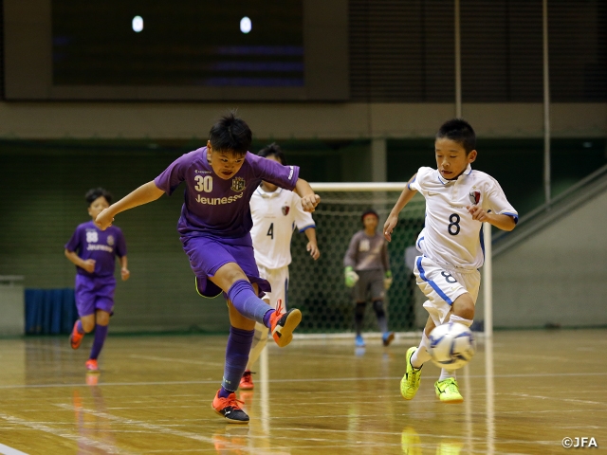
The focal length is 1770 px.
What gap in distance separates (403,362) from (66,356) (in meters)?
5.50

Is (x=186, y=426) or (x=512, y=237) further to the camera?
(x=512, y=237)

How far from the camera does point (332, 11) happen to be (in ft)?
112

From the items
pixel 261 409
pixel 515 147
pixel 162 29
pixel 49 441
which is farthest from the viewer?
pixel 515 147

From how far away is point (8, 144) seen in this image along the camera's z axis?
33.3 metres

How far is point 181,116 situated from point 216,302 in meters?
6.01

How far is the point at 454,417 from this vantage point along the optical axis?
33.8 feet

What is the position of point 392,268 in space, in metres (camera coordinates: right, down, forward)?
(1.71, 0.79, 34.09)

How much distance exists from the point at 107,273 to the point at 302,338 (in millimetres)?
10335

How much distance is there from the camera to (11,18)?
32250mm

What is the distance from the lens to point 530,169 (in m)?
42.7

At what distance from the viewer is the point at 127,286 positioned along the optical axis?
38.3 m

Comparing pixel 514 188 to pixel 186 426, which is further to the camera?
pixel 514 188

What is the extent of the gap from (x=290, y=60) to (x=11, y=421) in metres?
24.1

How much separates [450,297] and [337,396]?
2160 mm

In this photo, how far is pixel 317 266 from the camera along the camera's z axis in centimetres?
3528

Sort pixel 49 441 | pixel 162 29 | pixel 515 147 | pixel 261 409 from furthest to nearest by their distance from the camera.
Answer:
pixel 515 147
pixel 162 29
pixel 261 409
pixel 49 441

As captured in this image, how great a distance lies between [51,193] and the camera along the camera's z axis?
3794cm

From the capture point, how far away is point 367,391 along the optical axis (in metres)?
13.3

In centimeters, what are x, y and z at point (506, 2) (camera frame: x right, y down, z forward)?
(427, -473, 3725)

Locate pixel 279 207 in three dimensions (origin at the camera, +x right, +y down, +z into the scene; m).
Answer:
(-0.21, -0.18, 15.58)

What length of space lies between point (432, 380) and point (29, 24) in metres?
19.0
